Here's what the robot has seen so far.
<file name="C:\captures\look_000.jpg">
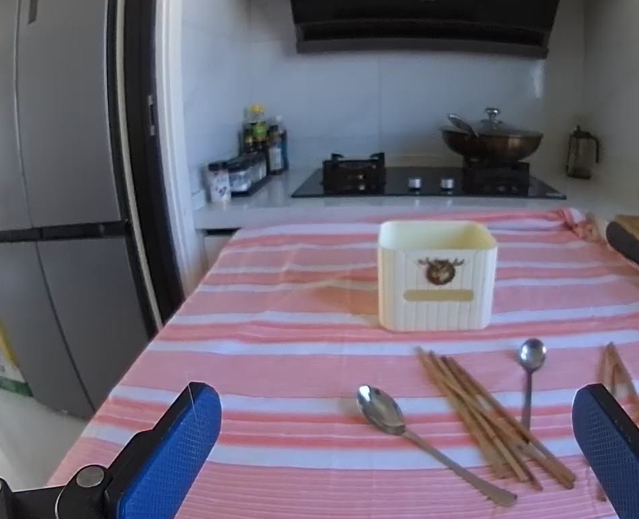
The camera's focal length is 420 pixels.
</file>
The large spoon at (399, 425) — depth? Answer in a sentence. Along the camera's viewing axis, the large spoon at (399, 425) is 0.390 m out.
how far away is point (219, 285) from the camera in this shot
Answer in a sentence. Along the camera's viewing axis, point (219, 285) is 0.760 m out.
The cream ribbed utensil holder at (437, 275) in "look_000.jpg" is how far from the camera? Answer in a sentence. Along the camera's viewing axis, the cream ribbed utensil holder at (437, 275) in "look_000.jpg" is 0.523 m out.
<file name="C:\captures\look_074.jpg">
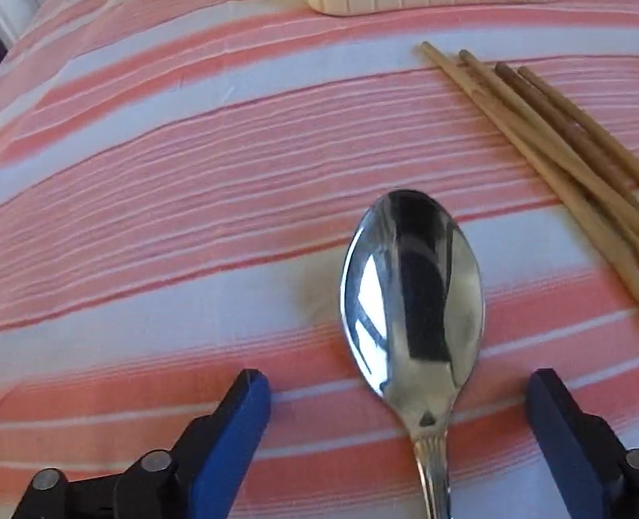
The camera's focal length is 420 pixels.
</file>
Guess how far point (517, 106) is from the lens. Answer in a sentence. Along the camera's viewing axis, point (517, 106) is 0.146 m out.
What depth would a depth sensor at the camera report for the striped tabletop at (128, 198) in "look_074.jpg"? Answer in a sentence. From where the picture was taken, the striped tabletop at (128, 198) in "look_074.jpg" is about 0.167 m away.
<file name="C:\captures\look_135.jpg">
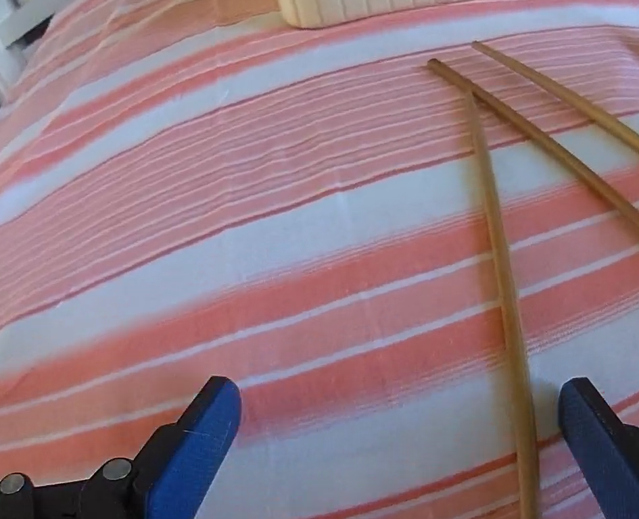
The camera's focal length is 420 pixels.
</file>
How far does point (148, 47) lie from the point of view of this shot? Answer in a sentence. The distance between the lens and point (148, 47) is 0.274 m.
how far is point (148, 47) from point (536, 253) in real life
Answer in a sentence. The distance from point (536, 253) to point (148, 47) is 0.302 m.
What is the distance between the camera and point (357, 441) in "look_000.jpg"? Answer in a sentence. Point (357, 441) in "look_000.jpg" is at a depth of 0.385 m.
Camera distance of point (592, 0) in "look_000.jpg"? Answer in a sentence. Looking through the camera, point (592, 0) in "look_000.jpg" is about 1.036 m away.
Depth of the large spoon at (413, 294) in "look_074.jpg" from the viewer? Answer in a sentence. The distance between the lens and the large spoon at (413, 294) in "look_074.jpg" is 0.105 m.
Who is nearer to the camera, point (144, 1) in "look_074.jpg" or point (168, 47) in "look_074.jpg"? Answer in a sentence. Checking point (144, 1) in "look_074.jpg" against point (168, 47) in "look_074.jpg", the one with less depth is point (168, 47) in "look_074.jpg".
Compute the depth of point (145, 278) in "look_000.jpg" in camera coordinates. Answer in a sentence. The z-distance from the camera to point (145, 278) in "look_000.jpg" is 1.070 m.
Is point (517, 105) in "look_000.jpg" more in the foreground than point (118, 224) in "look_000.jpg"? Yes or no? no
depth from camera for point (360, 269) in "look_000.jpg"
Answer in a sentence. The z-distance from the camera to point (360, 269) in "look_000.jpg" is 0.764 m.
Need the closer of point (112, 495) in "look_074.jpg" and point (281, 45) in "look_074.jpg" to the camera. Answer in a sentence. Comparing point (112, 495) in "look_074.jpg" with point (281, 45) in "look_074.jpg", the nearer to the camera is point (112, 495) in "look_074.jpg".
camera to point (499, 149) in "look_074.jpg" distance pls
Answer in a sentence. From where the picture was taken, point (499, 149) in "look_074.jpg" is about 0.142 m away.
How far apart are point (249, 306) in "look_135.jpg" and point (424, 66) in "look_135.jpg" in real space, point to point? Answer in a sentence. The distance of point (249, 306) in "look_135.jpg" from point (424, 66) in "look_135.jpg" is about 0.141 m.
